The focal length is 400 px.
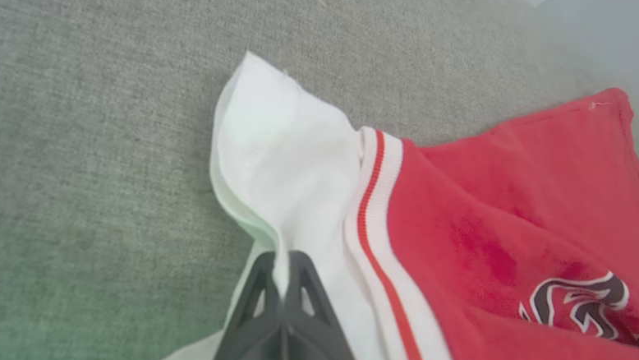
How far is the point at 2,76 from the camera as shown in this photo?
0.360ft

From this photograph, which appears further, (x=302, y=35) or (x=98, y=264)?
(x=302, y=35)

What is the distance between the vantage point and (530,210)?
0.23 meters

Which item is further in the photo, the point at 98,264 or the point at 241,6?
the point at 241,6

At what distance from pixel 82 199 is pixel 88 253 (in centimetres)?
1.6

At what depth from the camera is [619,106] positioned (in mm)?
374

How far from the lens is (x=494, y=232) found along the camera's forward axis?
7.72 inches

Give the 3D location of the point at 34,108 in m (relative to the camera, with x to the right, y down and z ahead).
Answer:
(-0.083, -0.021, 0.111)

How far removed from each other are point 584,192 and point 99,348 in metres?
0.30

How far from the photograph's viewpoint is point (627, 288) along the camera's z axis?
0.24 metres

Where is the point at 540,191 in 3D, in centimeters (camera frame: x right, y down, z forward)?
(12.5, 0.7, 23.9)

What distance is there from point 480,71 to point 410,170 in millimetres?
121

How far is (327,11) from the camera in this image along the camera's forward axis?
0.20 metres

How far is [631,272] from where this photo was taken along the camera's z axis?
27.3cm

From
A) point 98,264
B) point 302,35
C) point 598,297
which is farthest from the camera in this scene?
point 598,297

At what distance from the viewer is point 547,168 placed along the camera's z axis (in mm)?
263

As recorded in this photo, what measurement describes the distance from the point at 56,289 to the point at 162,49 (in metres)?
0.09

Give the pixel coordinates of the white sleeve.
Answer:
(291, 150)
